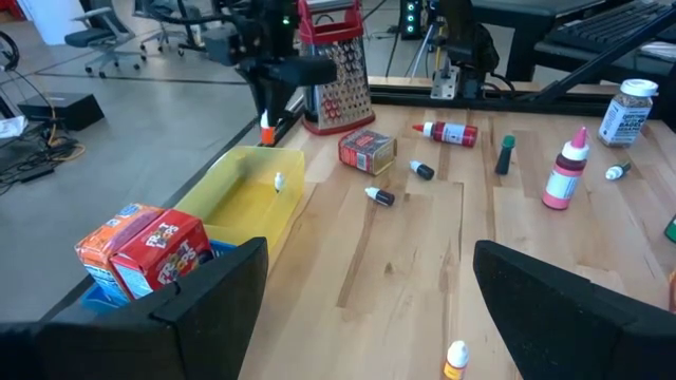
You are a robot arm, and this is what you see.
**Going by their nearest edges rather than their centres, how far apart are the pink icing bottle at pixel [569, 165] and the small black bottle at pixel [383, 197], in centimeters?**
17.8 cm

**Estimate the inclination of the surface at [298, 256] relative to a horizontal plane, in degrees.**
0 deg

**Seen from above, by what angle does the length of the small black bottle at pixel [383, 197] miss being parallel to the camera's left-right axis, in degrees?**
37 deg

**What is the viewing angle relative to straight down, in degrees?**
48 deg

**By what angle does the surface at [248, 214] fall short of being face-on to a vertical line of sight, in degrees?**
0 deg

